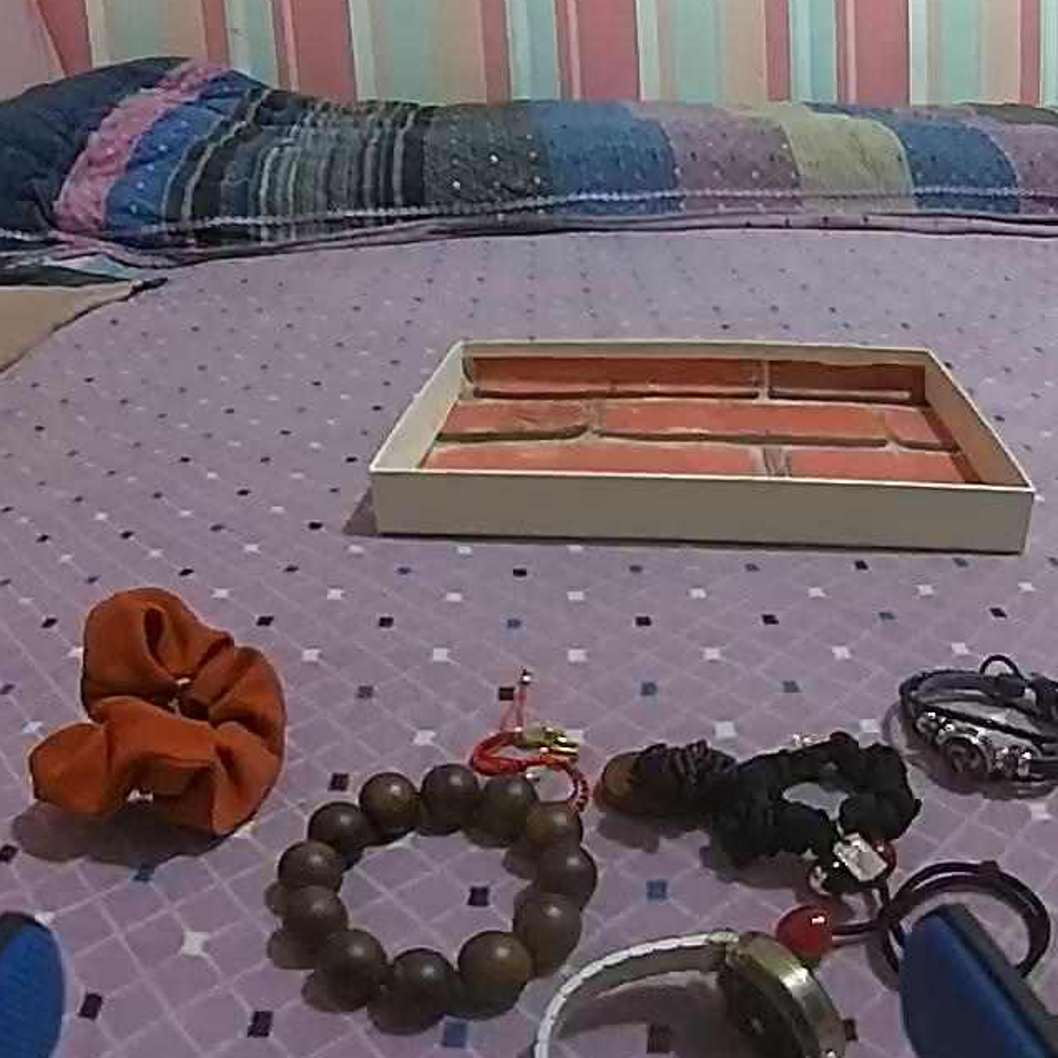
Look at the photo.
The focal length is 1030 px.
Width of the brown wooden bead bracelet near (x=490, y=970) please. approx. 9.2 centimetres
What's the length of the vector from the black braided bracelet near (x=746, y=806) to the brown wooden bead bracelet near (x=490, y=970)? approx. 9.5 centimetres
